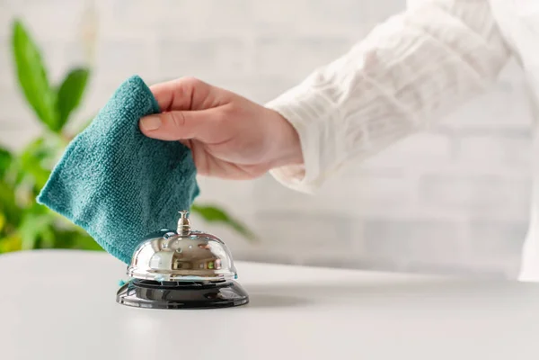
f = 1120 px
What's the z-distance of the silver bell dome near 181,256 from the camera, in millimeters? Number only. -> 720
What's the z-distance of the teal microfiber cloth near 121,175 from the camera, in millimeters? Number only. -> 802
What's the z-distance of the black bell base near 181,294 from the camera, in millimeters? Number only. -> 713
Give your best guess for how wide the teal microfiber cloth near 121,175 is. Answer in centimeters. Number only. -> 12.4
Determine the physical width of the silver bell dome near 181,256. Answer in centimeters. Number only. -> 6.3
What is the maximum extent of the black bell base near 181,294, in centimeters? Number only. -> 8.4
